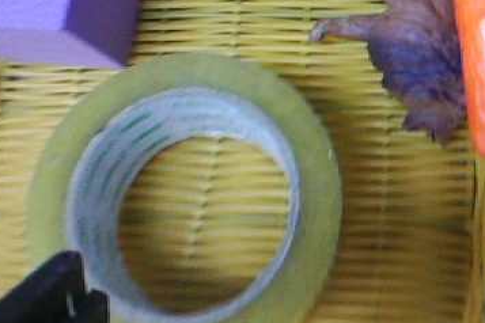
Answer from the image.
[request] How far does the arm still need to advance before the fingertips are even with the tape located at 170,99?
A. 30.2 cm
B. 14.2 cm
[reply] B
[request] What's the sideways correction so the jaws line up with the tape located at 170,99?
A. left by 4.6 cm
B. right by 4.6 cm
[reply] A
